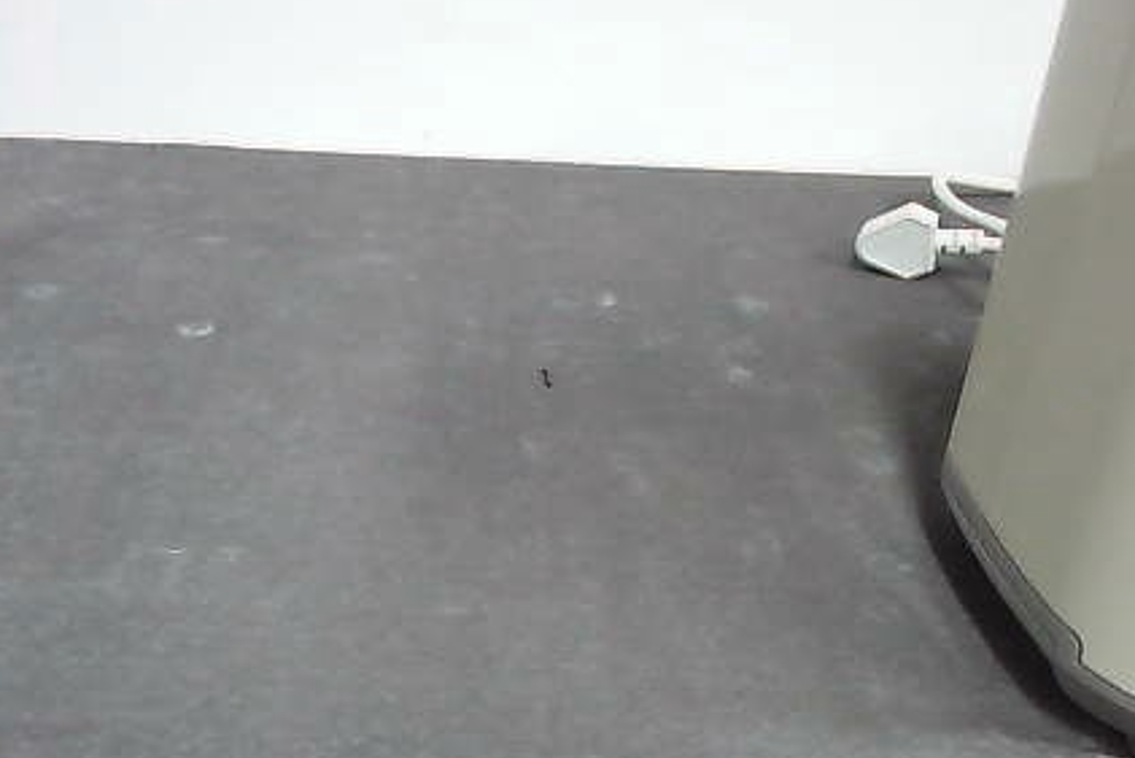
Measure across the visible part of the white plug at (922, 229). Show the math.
True size: about 3.2 cm
Edges: (912, 202), (935, 265)
Size in pixels = sqrt((935 - 912)^2 + (265 - 202)^2) = 67 px
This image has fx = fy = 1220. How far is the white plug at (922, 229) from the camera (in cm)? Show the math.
Depth = focal length * true size / size in pixels = 1220 * 3.2 / 67 = 58.3 cm
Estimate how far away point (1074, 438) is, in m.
0.300
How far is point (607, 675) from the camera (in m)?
0.329
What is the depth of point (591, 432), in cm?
44.3
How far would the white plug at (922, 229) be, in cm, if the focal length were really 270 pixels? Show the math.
Depth = focal length * true size / size in pixels = 270 * 3.2 / 67 = 12.9 cm
